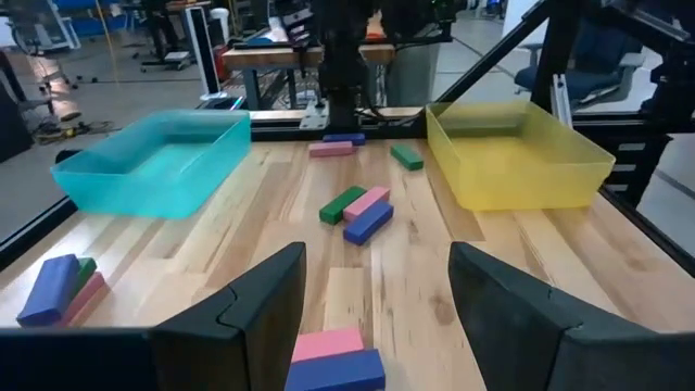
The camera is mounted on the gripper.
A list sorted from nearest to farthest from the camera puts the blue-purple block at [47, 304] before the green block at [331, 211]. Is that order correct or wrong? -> Correct
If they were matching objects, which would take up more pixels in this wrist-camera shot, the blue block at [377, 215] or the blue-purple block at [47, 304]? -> The blue-purple block
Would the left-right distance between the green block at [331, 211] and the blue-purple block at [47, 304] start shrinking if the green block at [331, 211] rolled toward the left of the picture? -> Yes
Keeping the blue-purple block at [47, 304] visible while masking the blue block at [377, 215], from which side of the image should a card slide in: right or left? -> Right
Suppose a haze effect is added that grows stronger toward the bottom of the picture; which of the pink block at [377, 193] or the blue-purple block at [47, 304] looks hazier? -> The blue-purple block
